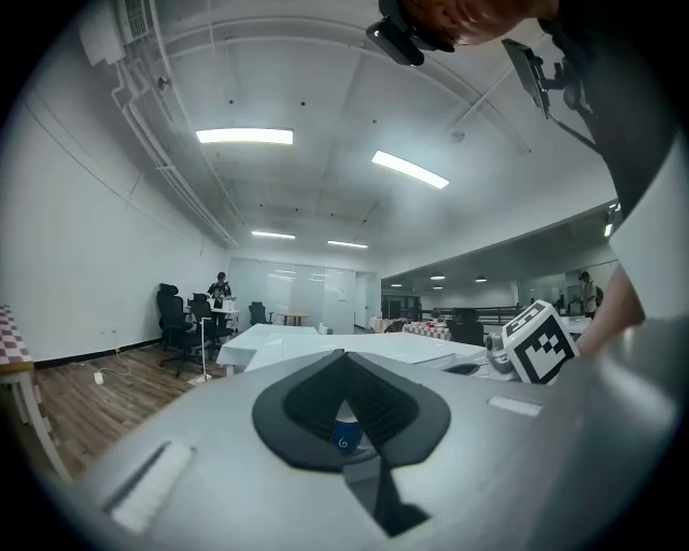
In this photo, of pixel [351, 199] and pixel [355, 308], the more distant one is pixel [355, 308].
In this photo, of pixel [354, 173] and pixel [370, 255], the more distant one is pixel [370, 255].
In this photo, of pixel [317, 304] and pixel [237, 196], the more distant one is pixel [317, 304].
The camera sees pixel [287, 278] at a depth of 19.0ft.
